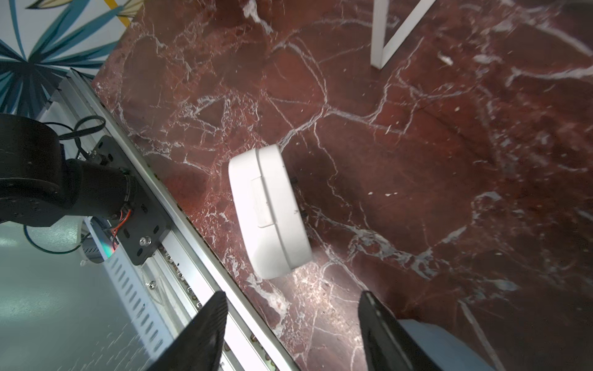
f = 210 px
left or right from the fingertips to the white clock at (269, 211) ... left
fingers-to-white clock at (269, 211) vertical offset, gripper frame ... up by 14 mm
jaw tips to the white clock at (269, 211) forward along the gripper's pointing direction ... 47 mm
